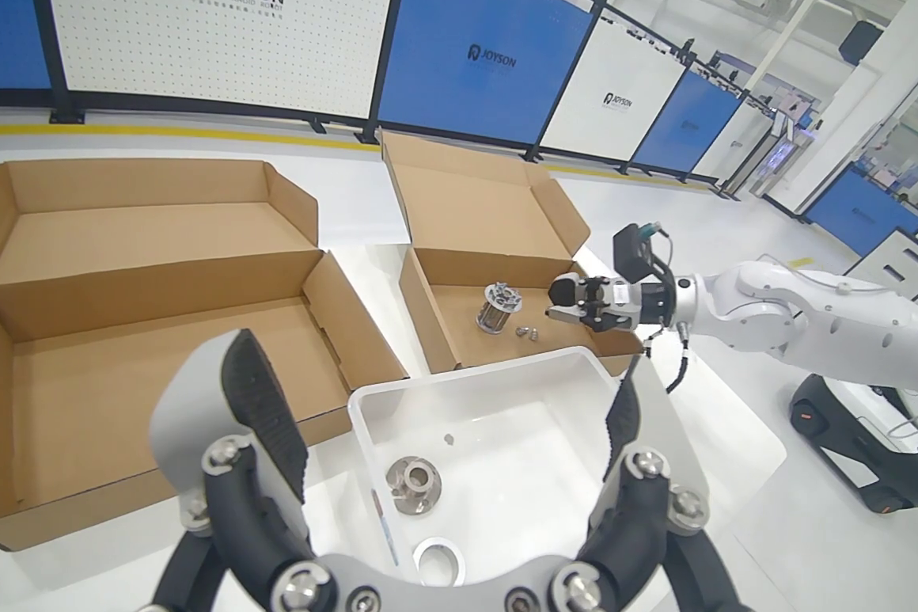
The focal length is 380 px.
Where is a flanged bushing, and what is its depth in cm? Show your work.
Position in the image: (415, 481)
Edge pixels: (406, 457), (425, 514)
Span in pixels = sqrt((425 - 406)^2 + (514 - 457)^2) = 60 px
Physical span ≈ 5.8 cm
Distance = focal length * physical span / span in pixels = 380 * 5.8 / 60 = 36.7 cm
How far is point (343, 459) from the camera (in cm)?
38.0
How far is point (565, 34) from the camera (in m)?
2.14
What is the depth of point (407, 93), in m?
2.04
